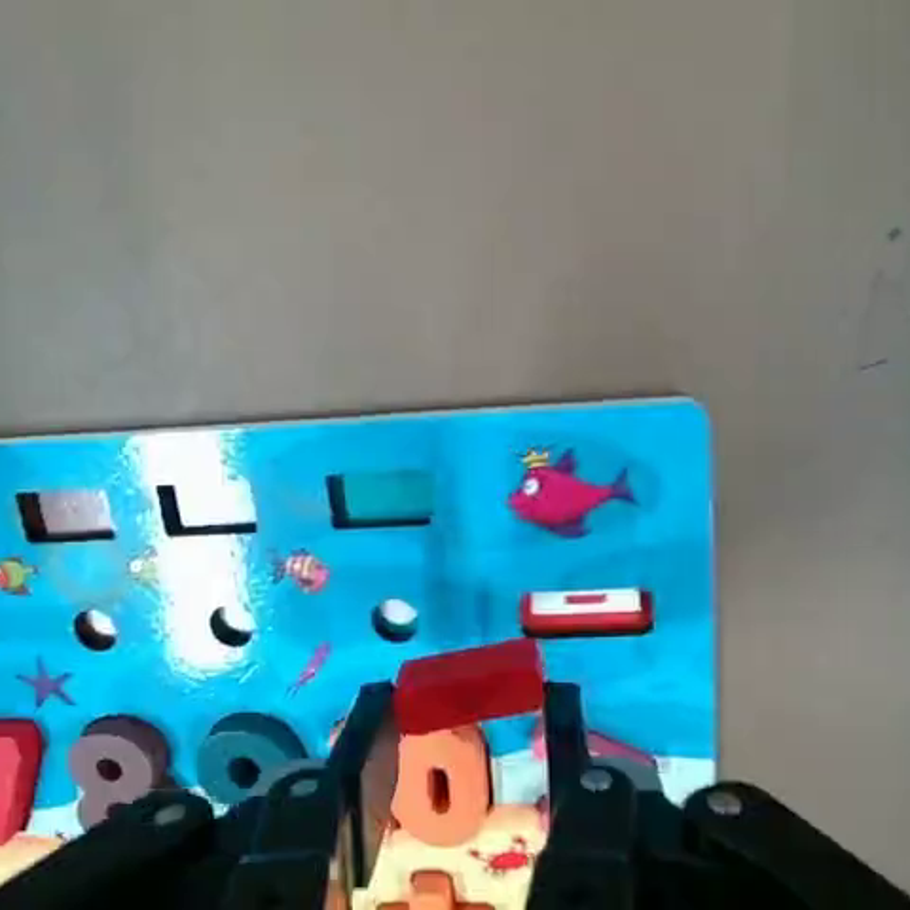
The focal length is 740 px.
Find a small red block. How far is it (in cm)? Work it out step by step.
Location: (450, 691)
Opposite edges: (394, 701), (541, 672)
Size in the image = √((541 - 394)² + (701 - 672)²) = 150 px
True size ≈ 3.0 cm
Distance from the camera = focal length × true size / size in the image = 740 × 3.0 / 150 = 14.8 cm
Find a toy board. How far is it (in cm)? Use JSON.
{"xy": [156, 607], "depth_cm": 19.3}
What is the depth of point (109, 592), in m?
0.193
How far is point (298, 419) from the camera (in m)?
0.180
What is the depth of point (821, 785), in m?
0.195
